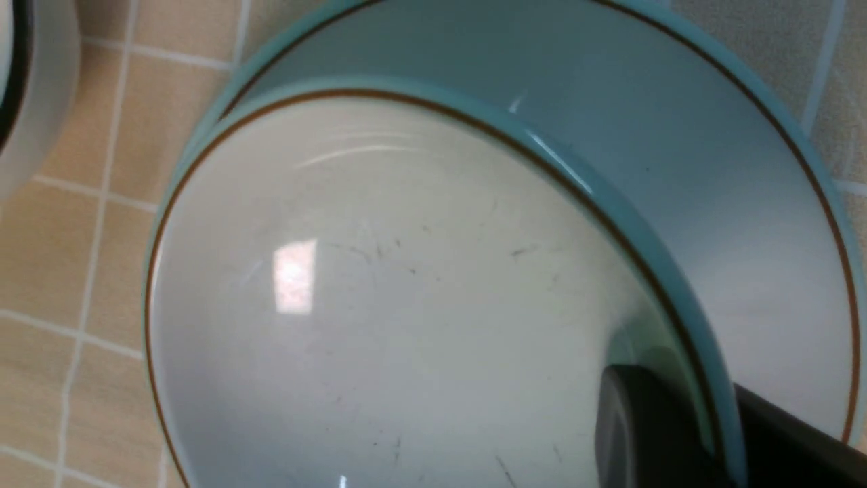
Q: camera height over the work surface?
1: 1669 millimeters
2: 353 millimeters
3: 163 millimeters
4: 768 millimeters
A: 3
